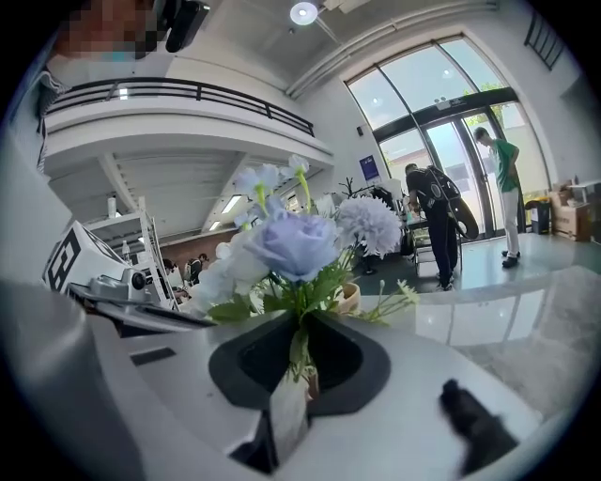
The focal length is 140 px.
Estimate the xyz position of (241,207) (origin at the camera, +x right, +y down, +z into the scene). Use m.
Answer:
(-1.979, -1.063, 4.309)

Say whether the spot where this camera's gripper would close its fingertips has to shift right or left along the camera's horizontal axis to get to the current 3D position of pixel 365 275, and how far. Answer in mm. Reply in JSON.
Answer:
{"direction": "right", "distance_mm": 1140}

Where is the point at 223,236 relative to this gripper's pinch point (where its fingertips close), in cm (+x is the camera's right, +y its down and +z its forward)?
(-300.9, -19.3, 482.0)

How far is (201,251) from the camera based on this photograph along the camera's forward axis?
469.7cm

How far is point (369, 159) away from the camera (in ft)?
8.331

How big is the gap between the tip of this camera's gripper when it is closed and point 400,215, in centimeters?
282.7

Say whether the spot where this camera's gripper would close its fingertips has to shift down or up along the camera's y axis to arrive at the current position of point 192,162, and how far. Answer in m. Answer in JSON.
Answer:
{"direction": "up", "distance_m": 1.343}

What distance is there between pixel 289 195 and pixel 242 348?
14.654 feet

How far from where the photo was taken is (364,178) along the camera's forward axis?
270.8 cm

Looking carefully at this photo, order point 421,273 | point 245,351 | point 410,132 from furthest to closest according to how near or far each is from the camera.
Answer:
point 410,132 → point 421,273 → point 245,351

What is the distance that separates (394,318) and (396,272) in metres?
2.228

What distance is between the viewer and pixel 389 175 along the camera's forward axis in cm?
249.9

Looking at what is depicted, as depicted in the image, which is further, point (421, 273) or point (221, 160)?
point (221, 160)

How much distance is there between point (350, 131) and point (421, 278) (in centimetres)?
321.6

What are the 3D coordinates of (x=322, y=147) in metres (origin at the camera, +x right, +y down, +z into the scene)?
(0.418, -1.993, 2.703)

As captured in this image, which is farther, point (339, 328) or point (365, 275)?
point (365, 275)

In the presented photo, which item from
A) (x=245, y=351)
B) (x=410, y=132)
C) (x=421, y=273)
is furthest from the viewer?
(x=410, y=132)

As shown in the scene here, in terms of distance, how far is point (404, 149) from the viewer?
7.448 ft

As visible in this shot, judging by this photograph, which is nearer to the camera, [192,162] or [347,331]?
[347,331]

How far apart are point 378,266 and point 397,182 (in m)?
1.621

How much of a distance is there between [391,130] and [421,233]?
222.6cm

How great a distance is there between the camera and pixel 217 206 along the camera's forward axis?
348.8 cm

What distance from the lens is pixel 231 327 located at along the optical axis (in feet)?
0.295

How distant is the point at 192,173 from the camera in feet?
6.810

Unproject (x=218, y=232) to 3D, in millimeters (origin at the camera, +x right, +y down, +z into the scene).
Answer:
(-3186, -281, 4864)

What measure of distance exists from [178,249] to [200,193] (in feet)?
10.443

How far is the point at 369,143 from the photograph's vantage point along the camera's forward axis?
2451 millimetres
